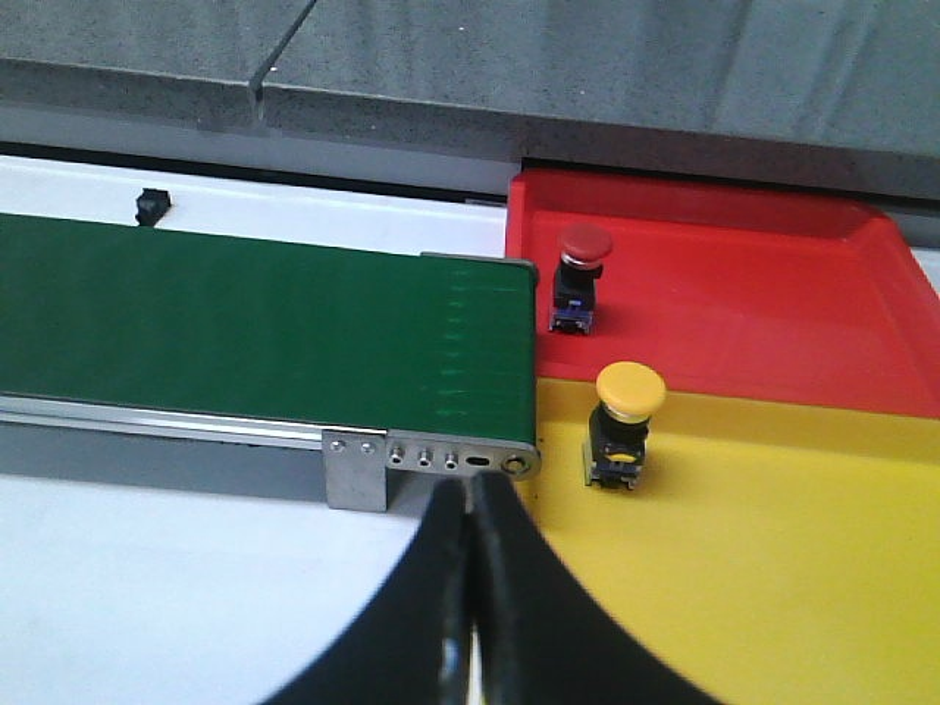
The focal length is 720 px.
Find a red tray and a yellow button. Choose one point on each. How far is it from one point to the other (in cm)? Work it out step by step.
Red tray: pixel (749, 293), depth ≈ 57.8 cm
Yellow button: pixel (632, 389), depth ≈ 39.0 cm
Gap in the image plane ≈ 15.0 cm
Depth gap = 57.8 − 39.0 = 18.8 cm
Straight-line distance = √(gap in the image plane² + depth gap²) = √(15.0² + 18.8²) = 24.1 cm
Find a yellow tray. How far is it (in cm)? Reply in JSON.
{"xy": [768, 558], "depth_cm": 40.4}
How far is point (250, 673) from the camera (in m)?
0.35
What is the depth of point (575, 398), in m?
0.46
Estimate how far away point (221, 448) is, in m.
0.44
